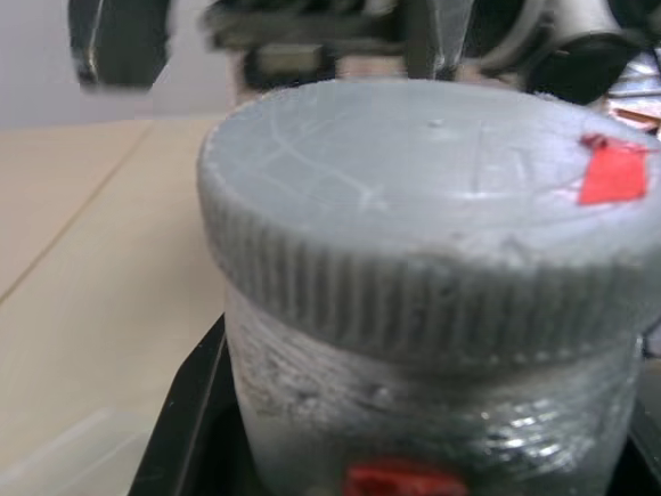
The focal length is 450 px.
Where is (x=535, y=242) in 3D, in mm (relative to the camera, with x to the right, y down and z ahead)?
(22, -1, 47)

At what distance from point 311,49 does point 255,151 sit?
69 millimetres

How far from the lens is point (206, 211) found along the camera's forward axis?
0.194 feet

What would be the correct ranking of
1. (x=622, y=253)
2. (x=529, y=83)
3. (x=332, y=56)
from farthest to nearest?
1. (x=529, y=83)
2. (x=332, y=56)
3. (x=622, y=253)

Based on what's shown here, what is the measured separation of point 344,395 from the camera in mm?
58

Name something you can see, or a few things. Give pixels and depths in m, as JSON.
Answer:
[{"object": "jar", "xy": [438, 429], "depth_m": 0.056}, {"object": "lid", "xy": [449, 192], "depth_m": 0.055}]

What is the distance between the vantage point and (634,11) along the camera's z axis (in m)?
0.266

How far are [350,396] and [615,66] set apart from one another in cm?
29.4

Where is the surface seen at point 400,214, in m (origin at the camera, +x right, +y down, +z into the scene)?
(0.008, -0.004, 0.051)

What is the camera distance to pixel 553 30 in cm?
25.9

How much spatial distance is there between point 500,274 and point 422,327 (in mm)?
10

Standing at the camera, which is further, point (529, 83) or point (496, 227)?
point (529, 83)

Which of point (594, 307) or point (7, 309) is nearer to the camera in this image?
point (594, 307)

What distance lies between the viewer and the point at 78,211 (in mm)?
433

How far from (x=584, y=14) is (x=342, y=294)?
28.6cm

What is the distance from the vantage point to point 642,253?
4.7 cm

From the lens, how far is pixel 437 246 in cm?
4.7

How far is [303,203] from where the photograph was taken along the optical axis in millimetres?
53
